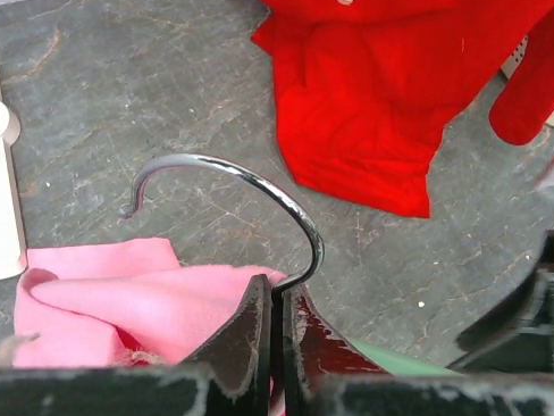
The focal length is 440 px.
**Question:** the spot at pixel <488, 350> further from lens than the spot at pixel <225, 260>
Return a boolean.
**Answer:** false

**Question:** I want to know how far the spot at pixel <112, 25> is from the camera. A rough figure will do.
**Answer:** 24 in

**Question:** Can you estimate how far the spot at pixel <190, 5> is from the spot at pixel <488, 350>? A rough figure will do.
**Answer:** 22 in

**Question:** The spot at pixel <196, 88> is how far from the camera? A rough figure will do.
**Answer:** 23 in

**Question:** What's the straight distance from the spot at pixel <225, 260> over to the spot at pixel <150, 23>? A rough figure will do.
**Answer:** 13 in

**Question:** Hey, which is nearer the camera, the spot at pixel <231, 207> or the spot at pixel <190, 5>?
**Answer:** the spot at pixel <231, 207>

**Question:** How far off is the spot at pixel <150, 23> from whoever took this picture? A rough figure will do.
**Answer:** 24 in

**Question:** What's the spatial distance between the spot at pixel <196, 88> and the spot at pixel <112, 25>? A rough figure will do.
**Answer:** 6 in

